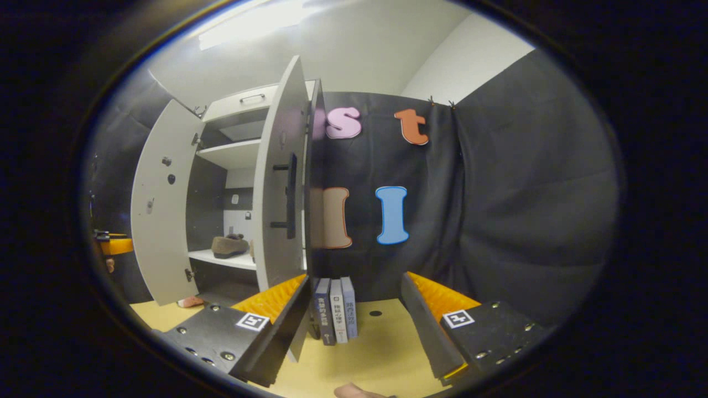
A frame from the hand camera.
Looking at this photo, what's the depth of point (429, 261), in cm? Leave out the unit. Answer: 85.4
What's the length of the vector from point (329, 105) to point (331, 179), in cm? Leave out the unit. Answer: 51.3
What is the distance between point (364, 275) and point (215, 181), measured point to point, in cm? Leave out the unit. Answer: 92.2
Can you tell me whether point (215, 181) or point (329, 105) is closer to the camera? Answer: point (215, 181)
the depth at point (331, 179), in cm? Leave out the unit. Answer: 82.9
